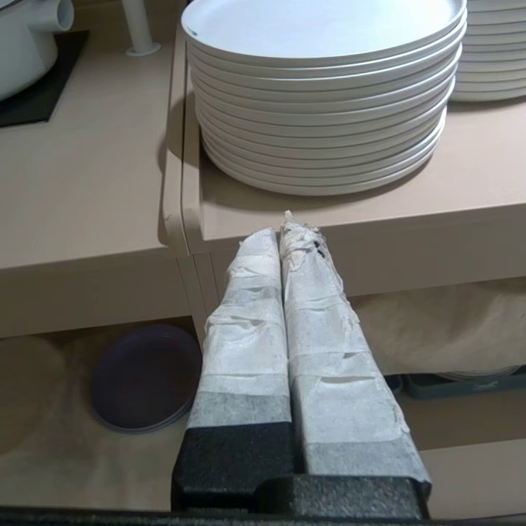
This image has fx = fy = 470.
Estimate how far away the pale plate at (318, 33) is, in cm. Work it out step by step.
Real size ≈ 19.7 cm
Endpoints: (185, 33), (445, 33)
Apparent size = 445 - 185 = 260 px
Depth = focal length × real size / apparent size = 470 × 19.7 / 260 = 35.6 cm
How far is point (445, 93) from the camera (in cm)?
38.5
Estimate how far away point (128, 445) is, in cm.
71.4
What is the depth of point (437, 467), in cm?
74.9
